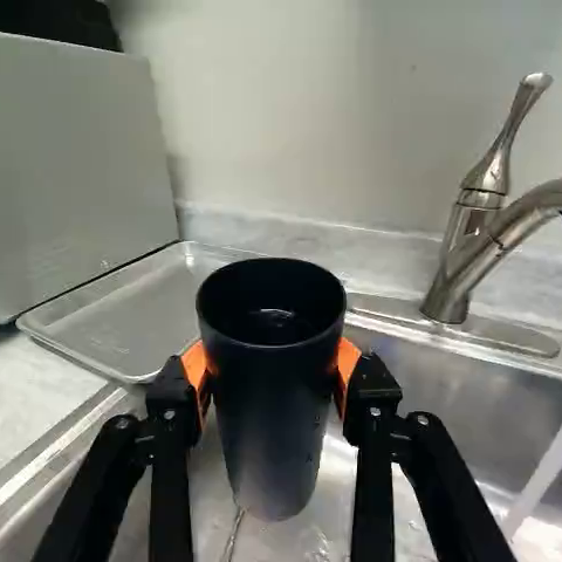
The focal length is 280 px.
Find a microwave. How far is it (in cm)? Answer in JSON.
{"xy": [38, 164], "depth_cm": 32.9}
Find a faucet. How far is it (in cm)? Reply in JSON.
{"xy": [460, 259], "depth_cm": 30.6}
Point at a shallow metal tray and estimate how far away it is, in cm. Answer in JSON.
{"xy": [124, 322], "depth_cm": 38.7}
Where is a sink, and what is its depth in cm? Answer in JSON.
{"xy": [434, 392], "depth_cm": 36.8}
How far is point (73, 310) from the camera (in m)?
0.399
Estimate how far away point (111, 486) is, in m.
0.103
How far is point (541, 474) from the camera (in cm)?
17.3
